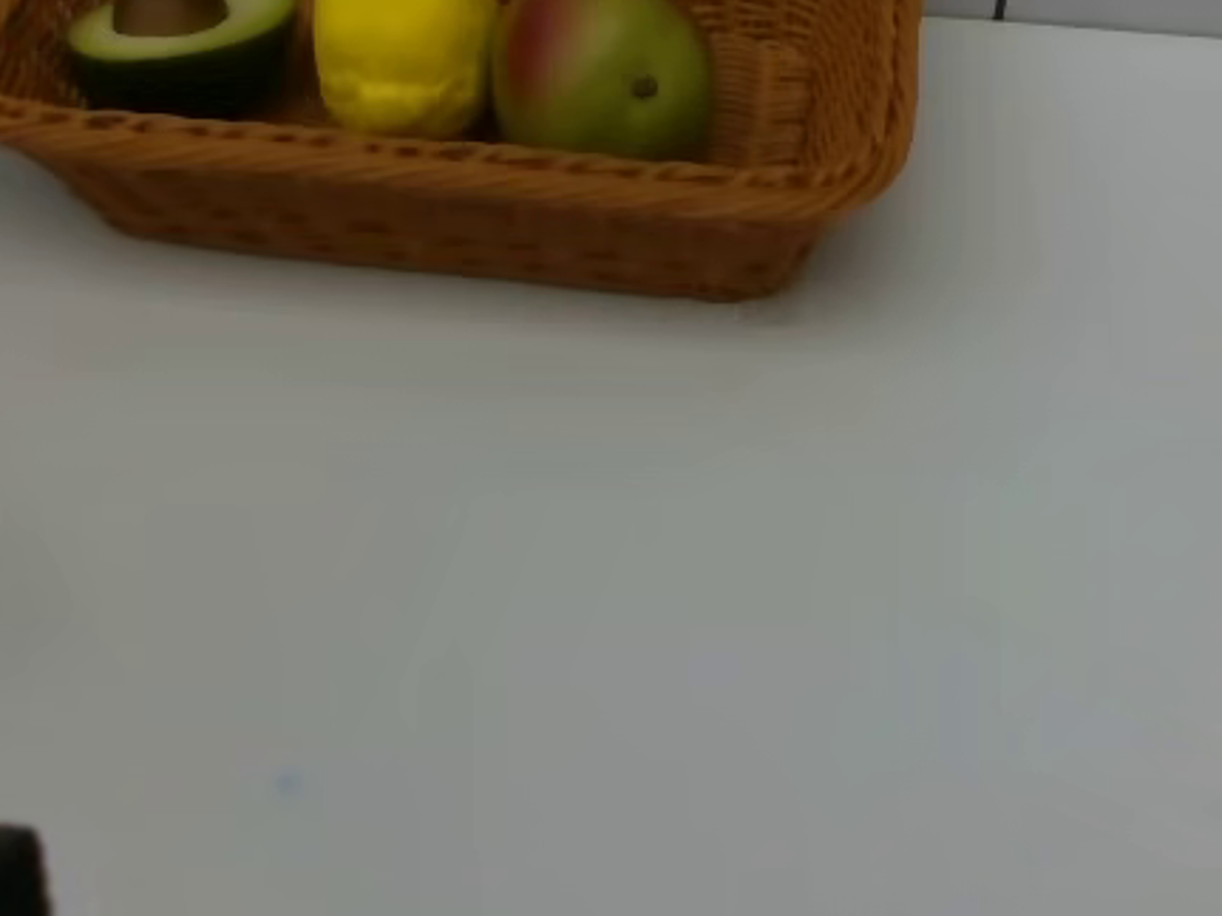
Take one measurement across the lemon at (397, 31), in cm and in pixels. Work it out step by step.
Actual span: about 5.3 cm
Edge pixels: (316, 31), (491, 31)
Span in the image = 491 - 316 = 175 px
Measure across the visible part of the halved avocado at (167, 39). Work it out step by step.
Actual span: about 6.7 cm
Edge pixels: (69, 31), (286, 49)
Span in the image = sqrt((286 - 69)^2 + (49 - 31)^2) = 218 px
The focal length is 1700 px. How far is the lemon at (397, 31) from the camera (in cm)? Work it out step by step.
Depth = focal length * actual span / span in the image = 1700 * 5.3 / 175 = 51.5 cm
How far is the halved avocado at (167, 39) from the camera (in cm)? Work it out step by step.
Depth = focal length * actual span / span in the image = 1700 * 6.7 / 218 = 52.2 cm
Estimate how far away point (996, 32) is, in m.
0.646
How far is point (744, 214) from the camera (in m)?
0.473
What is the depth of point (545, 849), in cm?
39.5
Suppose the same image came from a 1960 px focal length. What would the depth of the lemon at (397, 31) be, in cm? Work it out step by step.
Depth = focal length * actual span / span in the image = 1960 * 5.3 / 175 = 59.4 cm
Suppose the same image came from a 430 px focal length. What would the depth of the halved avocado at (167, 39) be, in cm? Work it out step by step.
Depth = focal length * actual span / span in the image = 430 * 6.7 / 218 = 13.2 cm
